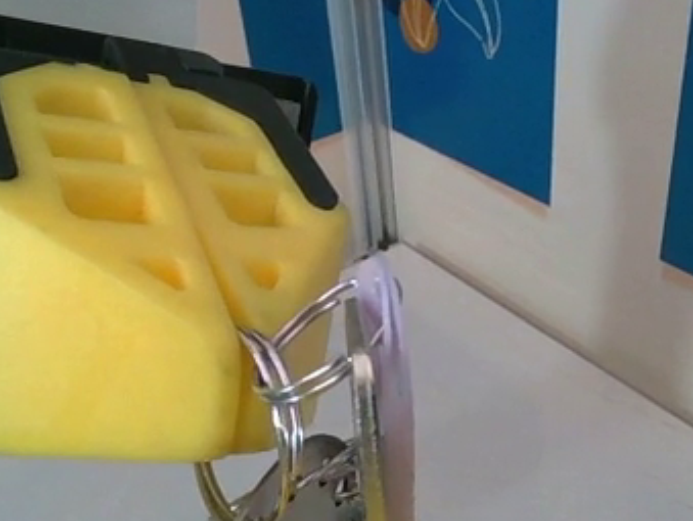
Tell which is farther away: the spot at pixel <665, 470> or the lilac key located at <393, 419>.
Out of the spot at pixel <665, 470> and the lilac key located at <393, 419>, the one further from the camera is the spot at pixel <665, 470>.
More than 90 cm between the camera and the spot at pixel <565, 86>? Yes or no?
no
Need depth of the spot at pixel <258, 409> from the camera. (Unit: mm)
Looking through the camera, the spot at pixel <258, 409> is about 89 mm away.
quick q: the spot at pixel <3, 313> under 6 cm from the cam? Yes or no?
no
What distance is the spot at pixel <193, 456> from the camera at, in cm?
Looking through the camera, the spot at pixel <193, 456> is about 9 cm away.
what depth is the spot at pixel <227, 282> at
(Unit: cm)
From where the picture was taken, the spot at pixel <227, 282> is about 10 cm away.
